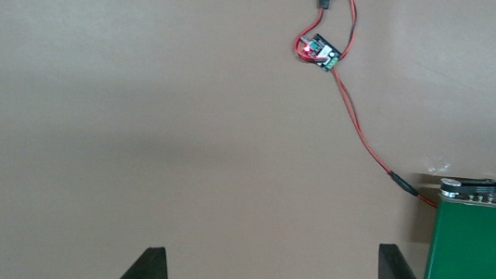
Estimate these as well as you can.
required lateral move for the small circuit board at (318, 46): Right
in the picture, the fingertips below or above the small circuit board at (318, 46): Below
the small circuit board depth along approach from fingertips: 38.5 centimeters
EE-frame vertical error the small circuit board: 13.5 centimeters up
